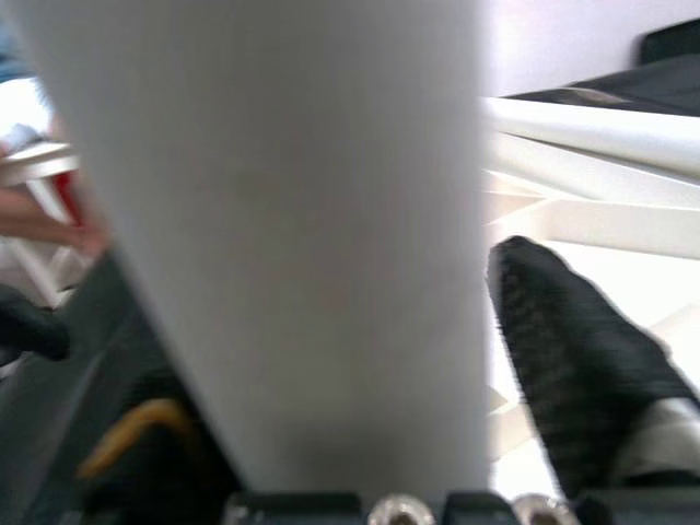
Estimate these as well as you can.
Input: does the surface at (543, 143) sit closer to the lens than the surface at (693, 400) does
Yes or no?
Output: No.
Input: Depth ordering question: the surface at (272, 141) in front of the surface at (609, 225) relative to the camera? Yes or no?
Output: Yes.
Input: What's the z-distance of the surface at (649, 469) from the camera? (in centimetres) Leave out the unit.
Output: 6.2
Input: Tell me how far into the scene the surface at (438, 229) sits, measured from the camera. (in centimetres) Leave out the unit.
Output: 5.8
